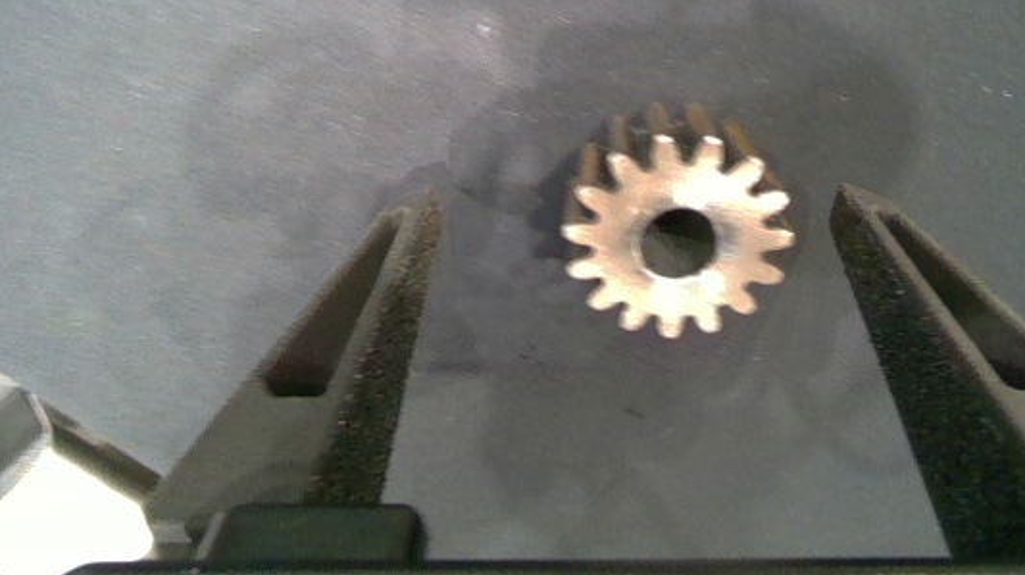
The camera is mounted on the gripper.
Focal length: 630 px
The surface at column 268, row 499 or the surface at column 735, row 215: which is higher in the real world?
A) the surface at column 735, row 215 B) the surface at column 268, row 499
B
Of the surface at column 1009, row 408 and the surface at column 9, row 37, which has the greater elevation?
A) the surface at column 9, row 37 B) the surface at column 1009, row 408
B
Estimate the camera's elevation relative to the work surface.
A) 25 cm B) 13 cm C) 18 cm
B
